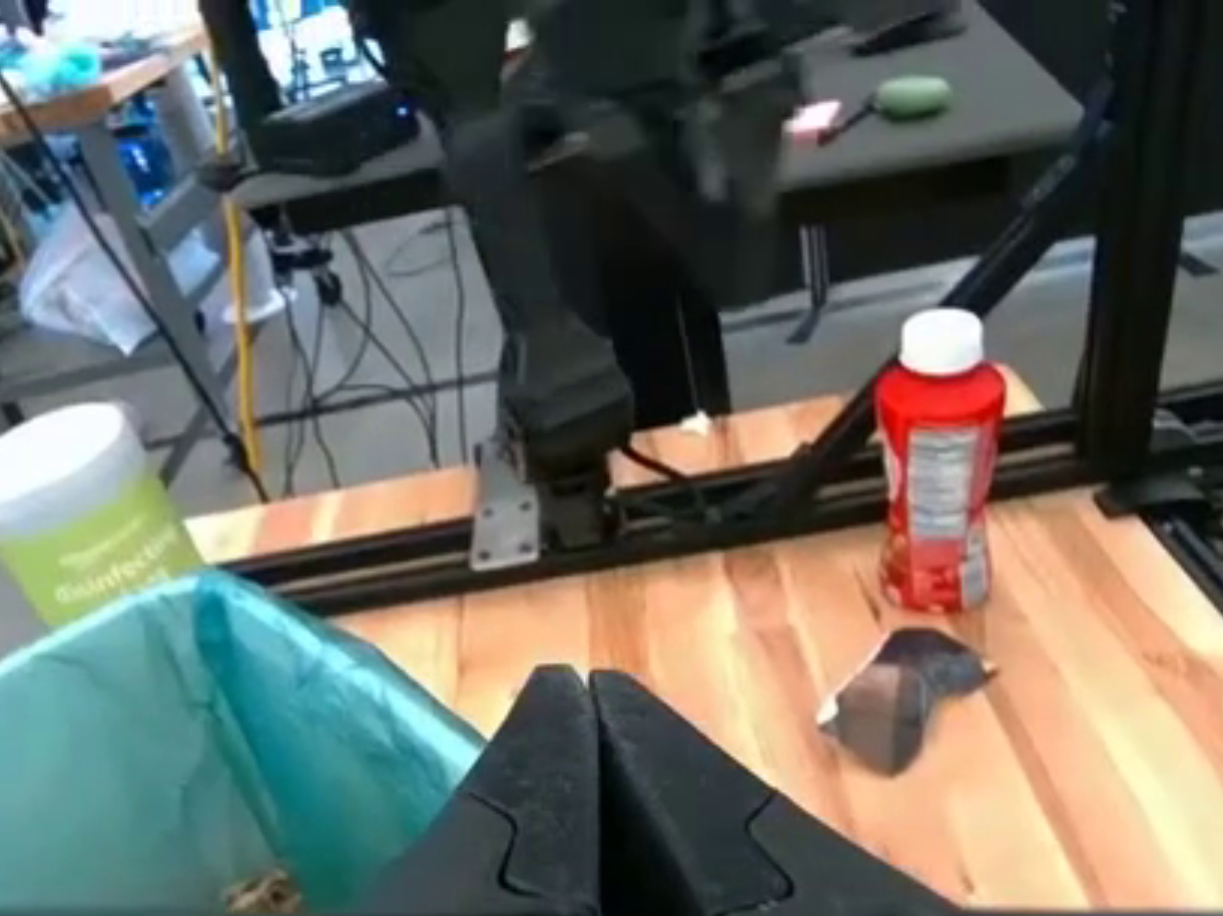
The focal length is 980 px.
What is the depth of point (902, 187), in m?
0.838
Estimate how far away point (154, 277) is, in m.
2.323
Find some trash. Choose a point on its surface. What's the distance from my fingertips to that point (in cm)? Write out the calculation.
Where the fingertips would meet: at (603, 720), depth ≈ 11.0 cm
Trash: at (921, 671), depth ≈ 55.1 cm
Forward = object depth − fingertip depth = 55.1 − 11.0 = 44.1 cm
Right of the fingertips ≈ 22.1 cm
Down from the fingertips ≈ 4.9 cm
Total distance = √(forward² + right² + down²) = √(44.1² + 22.1² + 4.9²) = 49.6 cm
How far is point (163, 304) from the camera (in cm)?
238.7
